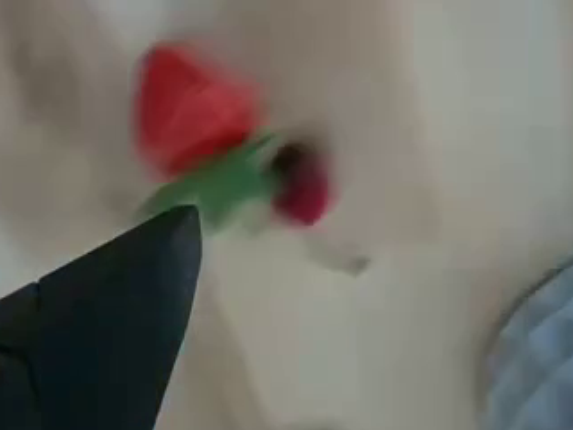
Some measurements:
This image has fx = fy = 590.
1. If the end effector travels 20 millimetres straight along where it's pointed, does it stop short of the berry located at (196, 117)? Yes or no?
yes
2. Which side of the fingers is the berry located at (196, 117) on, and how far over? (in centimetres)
5.0 centimetres to the left, roughly.
